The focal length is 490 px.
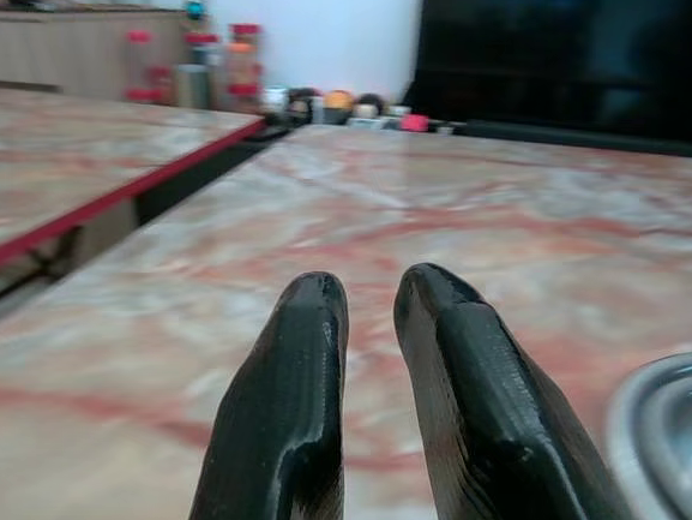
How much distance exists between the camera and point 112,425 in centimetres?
25.4

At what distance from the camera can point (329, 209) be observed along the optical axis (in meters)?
0.53

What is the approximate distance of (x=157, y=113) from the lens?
95.5 cm

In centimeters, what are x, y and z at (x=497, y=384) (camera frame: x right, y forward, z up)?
(1.9, 6.2, -1.6)

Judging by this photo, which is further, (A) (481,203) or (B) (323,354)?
(A) (481,203)

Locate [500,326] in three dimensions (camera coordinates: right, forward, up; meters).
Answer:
(0.023, 0.074, -0.010)

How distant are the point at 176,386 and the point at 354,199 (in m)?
0.33

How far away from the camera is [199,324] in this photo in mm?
335

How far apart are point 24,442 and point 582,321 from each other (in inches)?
14.04

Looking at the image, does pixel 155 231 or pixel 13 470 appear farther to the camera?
pixel 155 231

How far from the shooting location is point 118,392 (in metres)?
0.28

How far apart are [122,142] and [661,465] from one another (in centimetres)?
81.4

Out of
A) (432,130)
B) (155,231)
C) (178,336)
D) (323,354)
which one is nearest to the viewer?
(323,354)

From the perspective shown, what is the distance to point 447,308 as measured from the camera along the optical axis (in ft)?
0.25

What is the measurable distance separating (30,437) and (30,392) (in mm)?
37

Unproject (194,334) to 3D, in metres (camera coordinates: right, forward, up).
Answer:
(-0.101, 0.325, -0.050)

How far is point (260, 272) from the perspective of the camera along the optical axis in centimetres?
40.3

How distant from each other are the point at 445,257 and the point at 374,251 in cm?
6.3

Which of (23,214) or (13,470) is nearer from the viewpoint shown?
(13,470)

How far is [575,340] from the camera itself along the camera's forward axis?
33.8 cm

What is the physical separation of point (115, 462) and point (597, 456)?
235 millimetres

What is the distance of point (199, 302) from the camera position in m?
0.36

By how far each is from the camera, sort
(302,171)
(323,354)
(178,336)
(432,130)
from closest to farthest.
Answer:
(323,354)
(178,336)
(302,171)
(432,130)
